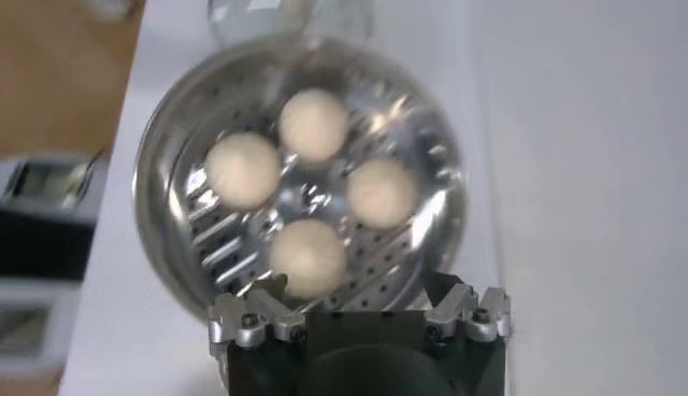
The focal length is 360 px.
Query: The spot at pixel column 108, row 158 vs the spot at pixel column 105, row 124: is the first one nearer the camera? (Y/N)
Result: Y
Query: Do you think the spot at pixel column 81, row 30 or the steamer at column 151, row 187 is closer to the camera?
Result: steamer at column 151, row 187
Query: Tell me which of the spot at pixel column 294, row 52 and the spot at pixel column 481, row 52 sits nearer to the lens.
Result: spot at pixel column 294, row 52
